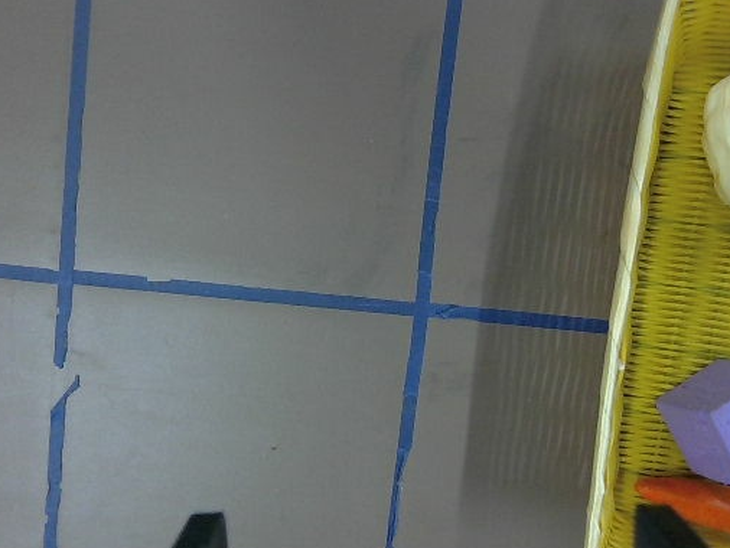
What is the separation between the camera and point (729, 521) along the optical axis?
0.45 m

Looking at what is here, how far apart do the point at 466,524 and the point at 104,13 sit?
43.1 centimetres

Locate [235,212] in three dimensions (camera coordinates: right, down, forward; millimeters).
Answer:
(-88, -42, 458)

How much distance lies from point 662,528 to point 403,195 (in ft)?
1.13

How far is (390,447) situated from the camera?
18.71 inches

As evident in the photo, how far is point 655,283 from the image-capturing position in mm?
460

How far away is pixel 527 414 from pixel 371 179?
20.0 cm

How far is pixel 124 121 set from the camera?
0.45 m

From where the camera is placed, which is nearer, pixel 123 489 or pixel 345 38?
pixel 345 38

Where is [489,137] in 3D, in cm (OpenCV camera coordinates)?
(8.5, -9.3, 45.5)

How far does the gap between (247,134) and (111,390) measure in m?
0.20

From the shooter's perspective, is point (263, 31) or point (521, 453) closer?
point (263, 31)

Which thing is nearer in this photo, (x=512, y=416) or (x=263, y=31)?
(x=263, y=31)

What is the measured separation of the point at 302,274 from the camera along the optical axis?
463 mm

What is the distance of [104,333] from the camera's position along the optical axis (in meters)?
0.47

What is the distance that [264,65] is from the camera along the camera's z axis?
0.45 metres

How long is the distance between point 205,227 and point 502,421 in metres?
0.25

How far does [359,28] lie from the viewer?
0.45 m

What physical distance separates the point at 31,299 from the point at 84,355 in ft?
0.17

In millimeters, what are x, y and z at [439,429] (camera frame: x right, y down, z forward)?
(53, 111, 475)

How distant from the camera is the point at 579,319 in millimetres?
469
